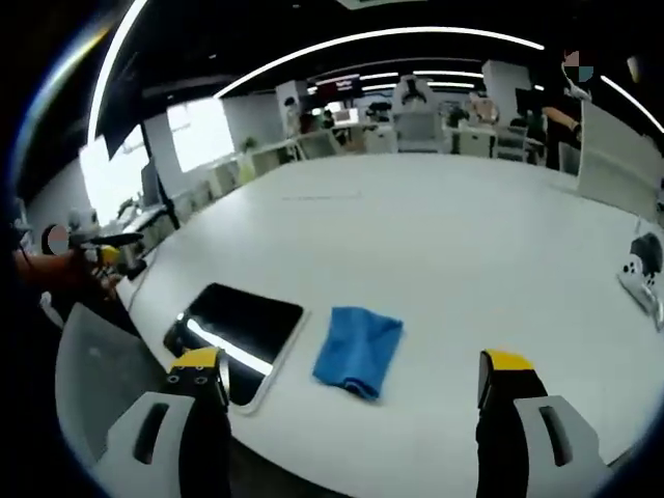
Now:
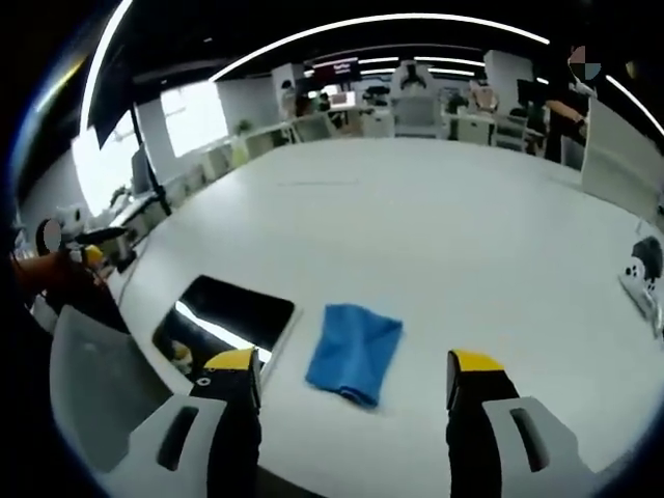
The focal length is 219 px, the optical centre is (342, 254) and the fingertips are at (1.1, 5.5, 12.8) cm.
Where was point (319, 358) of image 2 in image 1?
[325, 355]
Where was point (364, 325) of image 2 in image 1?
[368, 324]
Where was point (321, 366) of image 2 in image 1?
[327, 362]
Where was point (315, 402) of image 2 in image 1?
[321, 396]
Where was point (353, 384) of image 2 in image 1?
[356, 376]
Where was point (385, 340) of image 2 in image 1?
[387, 338]
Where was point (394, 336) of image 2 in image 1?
[395, 335]
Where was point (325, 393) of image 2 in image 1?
[331, 388]
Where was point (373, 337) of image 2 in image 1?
[376, 335]
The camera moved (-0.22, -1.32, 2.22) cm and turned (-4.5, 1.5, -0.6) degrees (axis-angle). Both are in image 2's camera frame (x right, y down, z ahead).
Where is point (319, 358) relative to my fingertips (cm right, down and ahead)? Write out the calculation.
In image 1: (325, 355)
Lens distortion: small
Corrected for the turn = (325, 355) rotated by (4.5, -1.5, 0.6) degrees = (319, 335)
Disparity in y = 335 − 358 = -23 px
Pixels from centre = 335 − 254 = 81 px
Depth = (focal length × move down − pixels from centre × move ahead) ÷ disparity = (219 × (-1.32) − 81 × 2.22) ÷ (-23) = (-289.08 − 179.82) ÷ (-23) = -468.9 ÷ (-23) = 20.4 cm
Right of the camera ≈ -2.4 cm
Down from the camera ≈ 10.6 cm
From the fingertips = (right, down, depth) − fingertips = (-2.4, 10.6, 20.4) − (1.1, 5.5, 12.8) = (-3.5, 5.1, 7.6) cm
Would the fingertips close on that exact spot? no
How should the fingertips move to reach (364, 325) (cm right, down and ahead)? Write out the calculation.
In image 1: (368, 324)
Lens distortion: small
Corrected for the turn = (368, 324) rotated by (4.5, -1.5, 0.6) degrees = (361, 306)
Disparity in y = 306 − 325 = -19 px
Pixels from centre = 306 − 254 = 52 px
Depth = (focal length × move down − pixels from centre × move ahead) ÷ disparity = (219 × (-1.32) − 52 × 2.22) ÷ (-19) = (-289.08 − 115.44) ÷ (-19) = -404.52 ÷ (-19) = 21.3 cm
Right of the camera ≈ 2.2 cm
Down from the camera ≈ 7.2 cm
From the fingertips = (right, down, depth) − fingertips = (2.2, 7.2, 21.3) − (1.1, 5.5, 12.8) = (1.1, 1.7, 8.5) cm
Would the fingertips close on that exact spot? no
